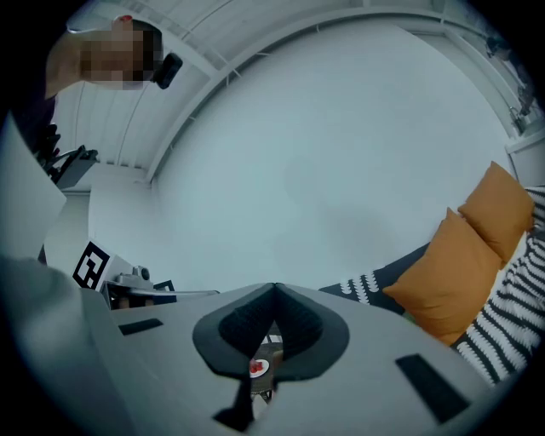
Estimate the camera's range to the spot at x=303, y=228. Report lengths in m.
0.741

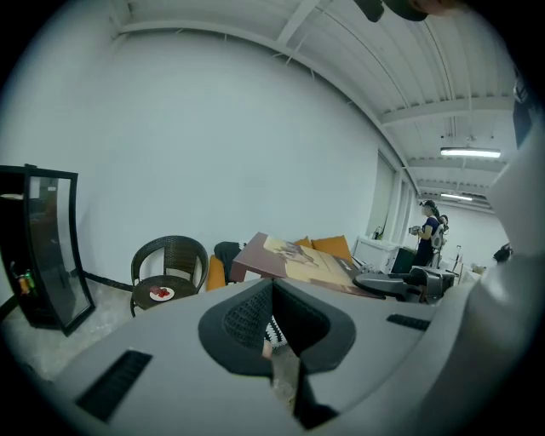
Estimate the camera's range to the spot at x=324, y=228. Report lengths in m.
1.549

